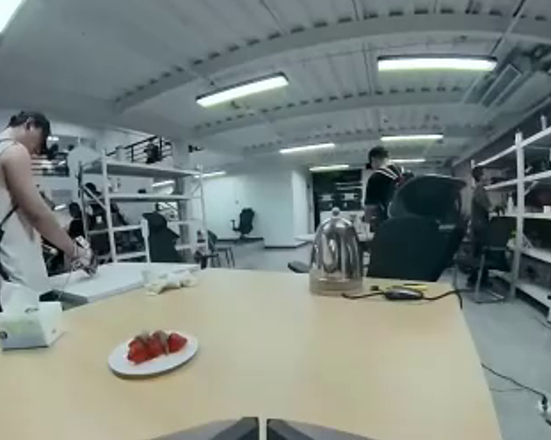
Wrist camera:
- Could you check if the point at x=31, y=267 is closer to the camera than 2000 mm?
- yes
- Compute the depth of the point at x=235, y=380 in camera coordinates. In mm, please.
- 315 mm
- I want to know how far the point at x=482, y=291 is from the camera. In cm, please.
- 289.4 cm
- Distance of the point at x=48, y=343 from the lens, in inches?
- 16.0 in
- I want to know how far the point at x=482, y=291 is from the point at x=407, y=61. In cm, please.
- 281.8 cm
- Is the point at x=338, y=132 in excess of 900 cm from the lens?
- no
